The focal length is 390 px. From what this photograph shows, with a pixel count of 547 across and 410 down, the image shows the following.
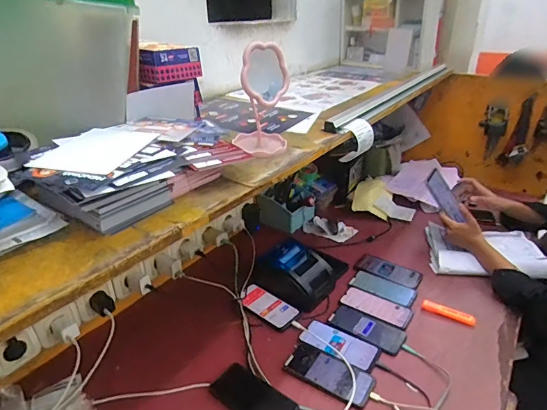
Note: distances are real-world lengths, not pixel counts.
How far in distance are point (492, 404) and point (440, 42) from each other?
130.6 centimetres

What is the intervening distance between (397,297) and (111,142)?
0.781m

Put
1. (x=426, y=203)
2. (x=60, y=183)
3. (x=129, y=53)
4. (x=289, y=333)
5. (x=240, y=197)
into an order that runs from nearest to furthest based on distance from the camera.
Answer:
(x=60, y=183)
(x=240, y=197)
(x=129, y=53)
(x=289, y=333)
(x=426, y=203)

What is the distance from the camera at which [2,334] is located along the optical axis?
1.099ft

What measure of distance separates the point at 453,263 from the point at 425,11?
2.961 ft

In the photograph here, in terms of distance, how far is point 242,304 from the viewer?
3.100 feet

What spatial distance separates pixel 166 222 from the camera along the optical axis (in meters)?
0.493

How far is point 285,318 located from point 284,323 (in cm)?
1.6

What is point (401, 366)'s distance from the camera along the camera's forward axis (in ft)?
2.614

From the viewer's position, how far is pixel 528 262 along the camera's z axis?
109.7 cm

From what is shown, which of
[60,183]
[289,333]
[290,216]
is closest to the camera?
[60,183]

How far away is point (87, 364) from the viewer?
0.723 metres

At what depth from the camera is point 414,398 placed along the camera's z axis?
0.733m

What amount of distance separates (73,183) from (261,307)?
621 mm

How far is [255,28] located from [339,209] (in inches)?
26.01

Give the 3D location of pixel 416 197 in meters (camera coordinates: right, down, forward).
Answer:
(0.522, -0.029, 1.428)

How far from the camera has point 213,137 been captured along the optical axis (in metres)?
0.625

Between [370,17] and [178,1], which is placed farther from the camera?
[370,17]

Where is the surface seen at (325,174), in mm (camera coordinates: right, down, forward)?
(190, -110, 1430)

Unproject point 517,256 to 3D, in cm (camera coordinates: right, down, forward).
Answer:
(69.8, 14.8, 111.9)

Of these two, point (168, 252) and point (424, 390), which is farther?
point (168, 252)

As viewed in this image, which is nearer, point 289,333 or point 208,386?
point 208,386

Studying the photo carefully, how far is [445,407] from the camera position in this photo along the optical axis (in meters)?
0.732
